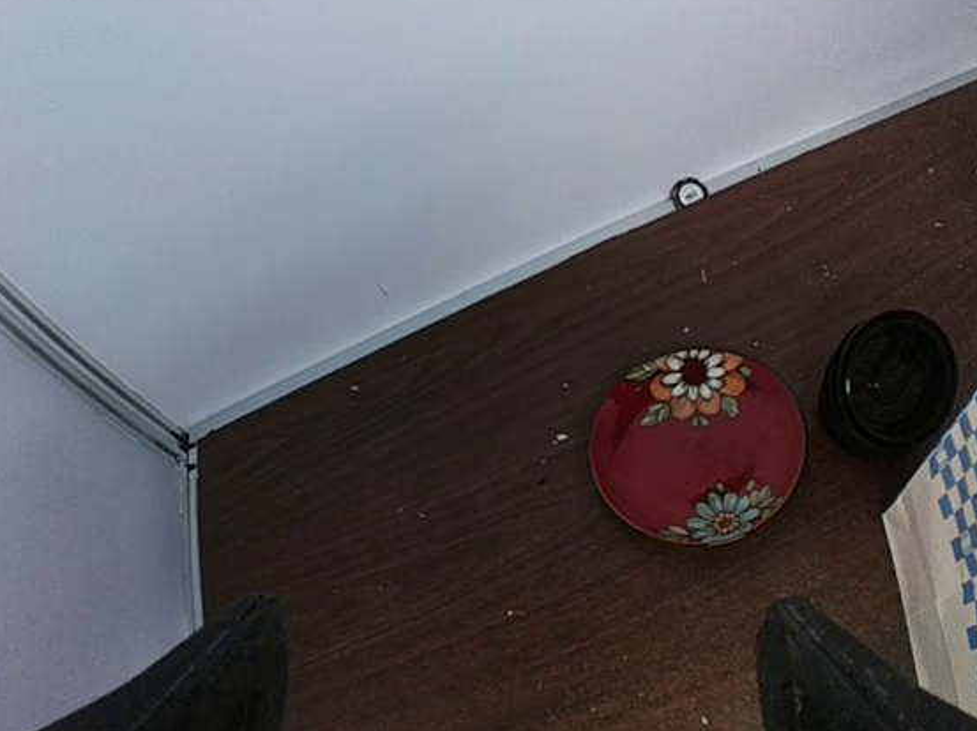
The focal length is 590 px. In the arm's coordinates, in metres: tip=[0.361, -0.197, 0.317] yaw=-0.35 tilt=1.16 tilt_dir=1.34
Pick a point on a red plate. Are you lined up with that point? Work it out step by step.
Red plate: at (700, 435)
Going straight down, the gripper lands at: (653, 718)
Gap right in the picture ~ 0.053 m
Gap up in the picture ~ 0.196 m
Picture right, in the arm's axes = (cos(yaw), sin(yaw)) = (cos(-0.35), sin(-0.35)) = (0.939, -0.343)
Picture up, in the arm's axes = (-sin(yaw), cos(yaw)) = (0.343, 0.939)
Move = gap right * picture right + gap up * picture up = 0.053 * (0.939, -0.343) + 0.196 * (0.343, 0.939) = (0.117, 0.166) m
Goal = tip + move = (0.361, -0.197) + (0.117, 0.166) = (0.478, -0.031) m
Length of the move = sqrt(0.117**2 + 0.166**2) = 0.203 m
Lined up (within 0.02 m)? 0.203 >= 0.02, so no
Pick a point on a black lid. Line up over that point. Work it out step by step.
Black lid: at (887, 391)
Going straight down, the gripper lands at: (653, 718)
Gap right in the picture ~ 0.184 m
Gap up in the picture ~ 0.175 m
Picture right, in the arm's axes = (cos(yaw), sin(yaw)) = (cos(-0.35), sin(-0.35)) = (0.939, -0.343)
Picture up, in the arm's axes = (-sin(yaw), cos(yaw)) = (0.343, 0.939)
Move = gap right * picture right + gap up * picture up = 0.184 * (0.939, -0.343) + 0.175 * (0.343, 0.939) = (0.233, 0.101) m
Goal = tip + move = (0.361, -0.197) + (0.233, 0.101) = (0.594, -0.096) m
Length of the move = sqrt(0.233**2 + 0.101**2) = 0.254 m
Already lined up (within 0.02 m)? 0.254 >= 0.02, so no
